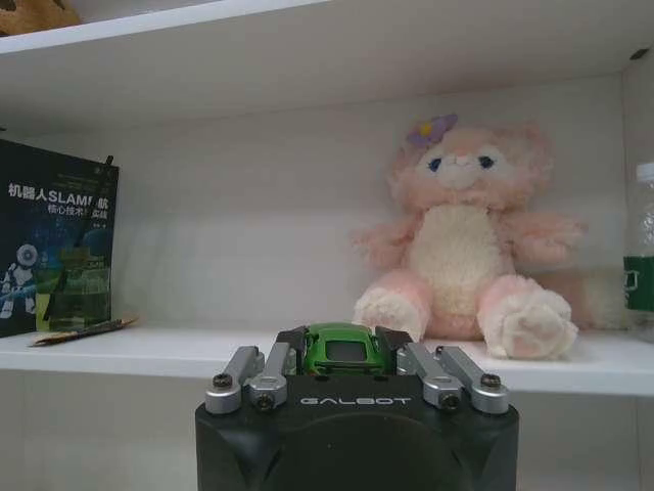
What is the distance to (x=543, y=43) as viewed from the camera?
17.12 inches

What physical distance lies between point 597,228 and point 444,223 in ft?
0.757

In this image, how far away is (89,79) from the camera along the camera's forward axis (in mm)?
490

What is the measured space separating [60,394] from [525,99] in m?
0.869

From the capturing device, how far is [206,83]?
20.01 inches

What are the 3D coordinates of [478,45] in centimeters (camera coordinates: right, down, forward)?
(17.0, -22.3, 43.5)

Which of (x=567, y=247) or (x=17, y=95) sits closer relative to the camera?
(x=567, y=247)

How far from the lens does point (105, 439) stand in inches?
26.24

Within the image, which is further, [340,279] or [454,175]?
[340,279]

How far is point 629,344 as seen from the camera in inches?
15.17

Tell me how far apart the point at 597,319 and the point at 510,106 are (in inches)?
11.54

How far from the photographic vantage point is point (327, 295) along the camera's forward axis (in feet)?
1.935

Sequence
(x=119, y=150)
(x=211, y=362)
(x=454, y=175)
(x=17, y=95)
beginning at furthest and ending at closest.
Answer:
(x=119, y=150), (x=17, y=95), (x=454, y=175), (x=211, y=362)

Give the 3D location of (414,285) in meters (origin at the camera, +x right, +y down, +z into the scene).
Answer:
(0.093, 0.037, 0.409)

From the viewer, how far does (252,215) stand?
0.615 metres

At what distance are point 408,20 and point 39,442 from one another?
33.90 inches

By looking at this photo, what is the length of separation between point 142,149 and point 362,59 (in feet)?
1.311

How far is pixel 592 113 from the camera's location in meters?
0.521

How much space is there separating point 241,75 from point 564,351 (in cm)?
45.2

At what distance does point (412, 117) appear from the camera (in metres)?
0.567

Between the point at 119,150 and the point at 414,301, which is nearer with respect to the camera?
the point at 414,301

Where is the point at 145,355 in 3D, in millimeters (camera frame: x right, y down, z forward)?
(-178, 106, 398)

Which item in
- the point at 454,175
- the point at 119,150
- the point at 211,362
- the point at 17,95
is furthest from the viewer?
the point at 119,150
